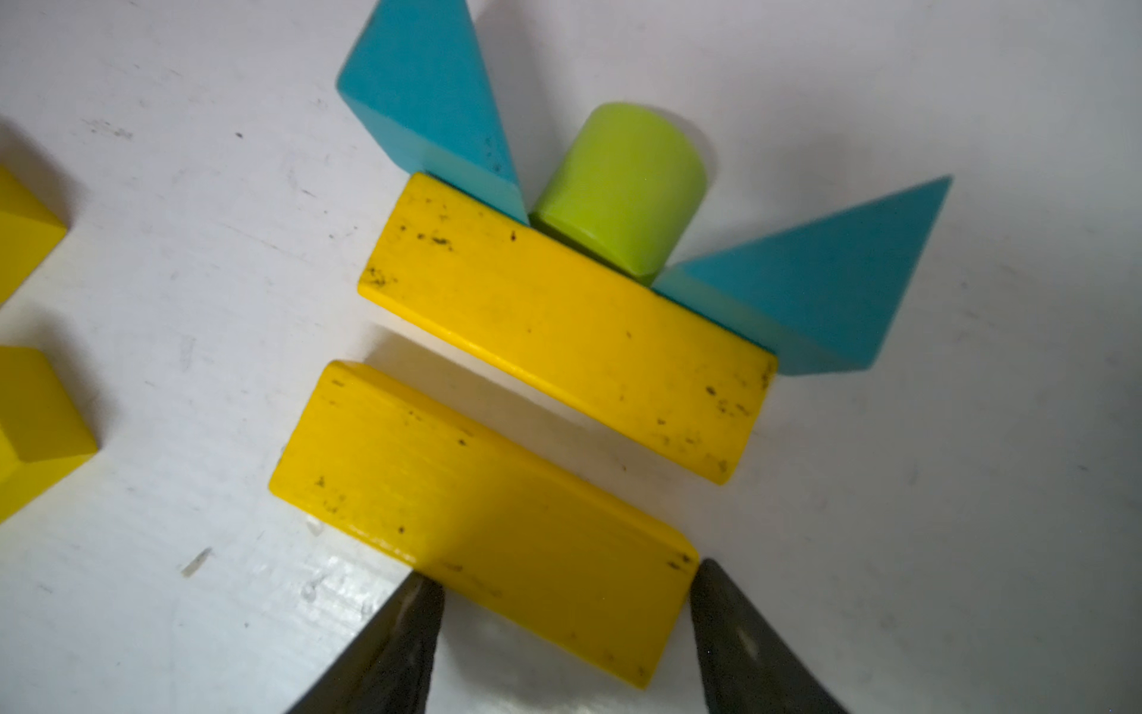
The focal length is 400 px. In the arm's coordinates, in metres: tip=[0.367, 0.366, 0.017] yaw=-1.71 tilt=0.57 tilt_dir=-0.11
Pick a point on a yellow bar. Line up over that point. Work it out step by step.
Yellow bar: pixel (567, 322)
Where the gripper would land: (569, 582)
Error right in the picture ≈ -0.001 m
Error up in the picture ≈ 0.055 m
Picture right, in the arm's axes = (cos(yaw), sin(yaw)) = (cos(-1.71), sin(-1.71)) = (-0.139, -0.990)
Picture up, in the arm's axes = (-sin(yaw), cos(yaw)) = (0.990, -0.139)
Move = error right * picture right + error up * picture up = -0.001 * (-0.139, -0.990) + 0.055 * (0.990, -0.139) = (0.055, -0.007) m
Goal = tip + move = (0.367, 0.366) + (0.055, -0.007) = (0.422, 0.359) m
Length of the move = sqrt(0.055^2 + (-0.007)^2) = 0.055 m
Lined up before the move (within 0.02 m)? 0.055 >= 0.02, so no
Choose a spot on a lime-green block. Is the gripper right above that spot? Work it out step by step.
Lime-green block: pixel (618, 185)
Where the gripper would land: (569, 582)
Error right in the picture ≈ 0.010 m
Error up in the picture ≈ 0.084 m
Picture right, in the arm's axes = (cos(yaw), sin(yaw)) = (cos(-1.71), sin(-1.71)) = (-0.139, -0.990)
Picture up, in the arm's axes = (-sin(yaw), cos(yaw)) = (0.990, -0.139)
Move = error right * picture right + error up * picture up = 0.010 * (-0.139, -0.990) + 0.084 * (0.990, -0.139) = (0.082, -0.022) m
Goal = tip + move = (0.367, 0.366) + (0.082, -0.022) = (0.449, 0.344) m
Length of the move = sqrt(0.082^2 + (-0.022)^2) = 0.085 m
Lined up (within 0.02 m)? 0.085 >= 0.02, so no
